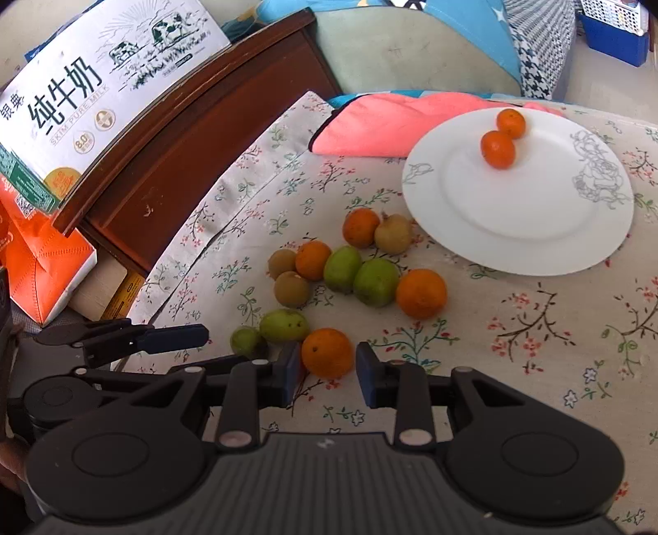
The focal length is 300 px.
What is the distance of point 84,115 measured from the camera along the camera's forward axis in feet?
0.88

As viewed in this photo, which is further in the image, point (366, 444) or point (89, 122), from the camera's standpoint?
point (89, 122)

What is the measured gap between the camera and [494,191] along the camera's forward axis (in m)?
0.21

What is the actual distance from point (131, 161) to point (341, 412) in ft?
1.19

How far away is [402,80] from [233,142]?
27.8cm

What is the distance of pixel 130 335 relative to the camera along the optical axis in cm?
18.7

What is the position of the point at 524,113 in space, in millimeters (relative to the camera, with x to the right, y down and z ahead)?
(203, -165, 228)

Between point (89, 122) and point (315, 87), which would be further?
point (315, 87)

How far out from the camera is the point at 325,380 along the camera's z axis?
19.9 cm

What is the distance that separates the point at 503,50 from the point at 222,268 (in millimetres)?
439

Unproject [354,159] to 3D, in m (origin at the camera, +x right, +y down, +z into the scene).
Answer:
(0.034, -0.134, 0.331)

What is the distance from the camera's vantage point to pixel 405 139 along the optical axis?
0.936 feet

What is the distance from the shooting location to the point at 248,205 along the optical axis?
0.38m

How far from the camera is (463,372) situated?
0.275 ft

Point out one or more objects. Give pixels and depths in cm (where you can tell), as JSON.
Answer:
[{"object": "orange box", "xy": [41, 263]}, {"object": "white plate", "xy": [514, 214], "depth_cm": 19.4}, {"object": "milk carton box", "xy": [103, 82], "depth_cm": 26.7}]

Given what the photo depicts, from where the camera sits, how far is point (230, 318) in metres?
0.27

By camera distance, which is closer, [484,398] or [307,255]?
[484,398]

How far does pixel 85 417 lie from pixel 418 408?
0.275 feet
